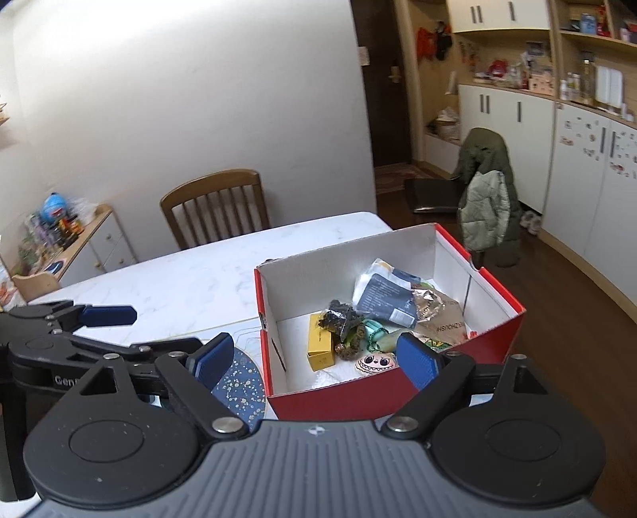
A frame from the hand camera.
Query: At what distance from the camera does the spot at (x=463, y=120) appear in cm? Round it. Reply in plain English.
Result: Roughly 207 centimeters from the viewpoint.
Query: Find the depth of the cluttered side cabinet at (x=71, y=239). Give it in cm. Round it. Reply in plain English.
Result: Estimated at 90 centimeters.
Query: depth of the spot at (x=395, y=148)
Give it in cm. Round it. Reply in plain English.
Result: About 293 centimeters from the camera.
